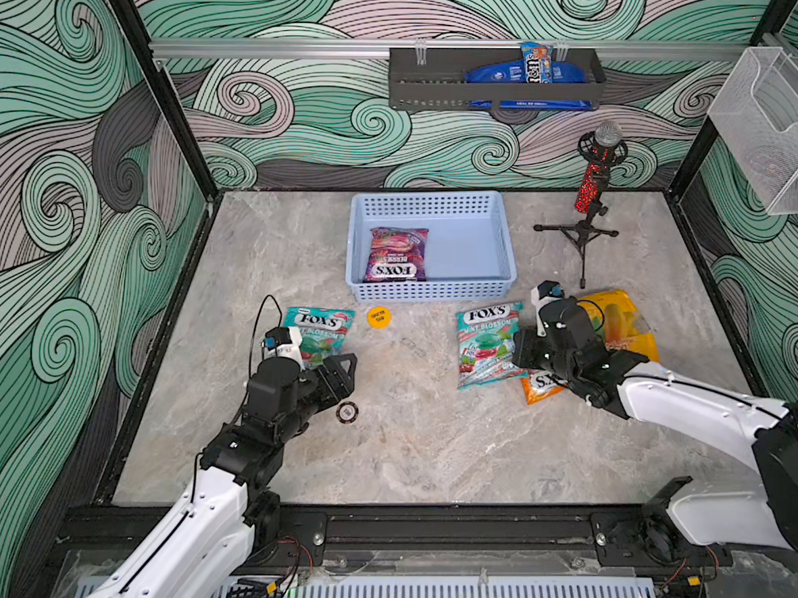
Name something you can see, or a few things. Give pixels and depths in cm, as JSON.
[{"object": "black base mounting rail", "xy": [373, 540], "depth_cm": 76.0}, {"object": "white slotted cable duct", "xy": [221, 594], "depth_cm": 70.7}, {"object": "small snack packet in shelf", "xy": [538, 57], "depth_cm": 92.4}, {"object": "blue package in shelf", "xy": [505, 71], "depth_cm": 94.9}, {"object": "red microphone on tripod", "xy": [600, 150], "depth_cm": 97.7}]
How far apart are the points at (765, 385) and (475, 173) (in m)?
0.753
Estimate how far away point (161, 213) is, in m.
1.060
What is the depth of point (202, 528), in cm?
51.8
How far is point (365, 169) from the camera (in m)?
1.221
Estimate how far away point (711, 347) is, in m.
0.962
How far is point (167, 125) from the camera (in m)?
1.085
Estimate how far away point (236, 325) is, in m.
1.000
